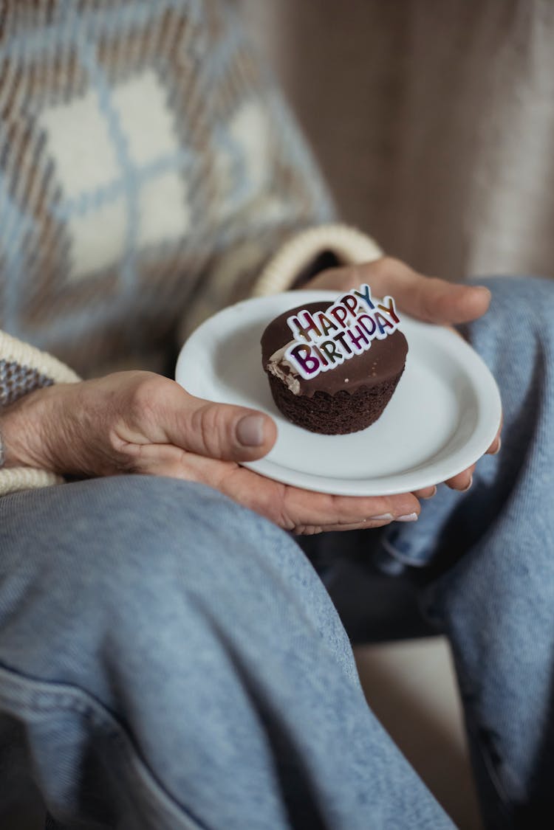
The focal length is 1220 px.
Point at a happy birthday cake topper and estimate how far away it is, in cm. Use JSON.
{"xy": [339, 331], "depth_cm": 58.5}
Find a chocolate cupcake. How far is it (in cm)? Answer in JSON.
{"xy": [333, 364], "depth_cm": 58.6}
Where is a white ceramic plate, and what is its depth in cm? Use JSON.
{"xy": [374, 453], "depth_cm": 59.9}
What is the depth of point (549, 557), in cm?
60.8
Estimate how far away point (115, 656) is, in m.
0.474
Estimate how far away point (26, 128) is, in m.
0.688
